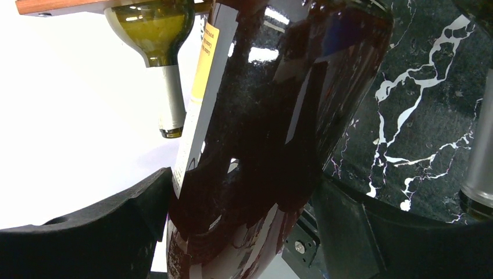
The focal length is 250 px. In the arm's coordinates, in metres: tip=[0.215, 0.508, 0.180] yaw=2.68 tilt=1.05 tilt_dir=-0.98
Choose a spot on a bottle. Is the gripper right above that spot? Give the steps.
Bottle: at (293, 52)
Where the gripper would land: (388, 122)
Offset right in the picture ≈ 0.046 m, after correcting for the viewing angle (in raw pixels, the point is left of the landing spot)
Offset up in the picture ≈ 0.072 m
Picture right, in the arm's axes = (cos(yaw), sin(yaw)) = (cos(2.68), sin(2.68)) = (-0.895, 0.445)
Picture up, in the arm's axes = (-sin(yaw), cos(yaw)) = (-0.445, -0.895)
Move = offset right × picture right + offset up × picture up = 0.046 × (-0.895, 0.445) + 0.072 × (-0.445, -0.895) = (-0.073, -0.044) m
Goal = tip + move = (0.215, 0.508) + (-0.073, -0.044) = (0.142, 0.464) m
Length of the move = √((-0.073)² + (-0.044)²) = 0.085 m
Lined up (within 0.02 m)? 0.085 ≥ 0.02, so no
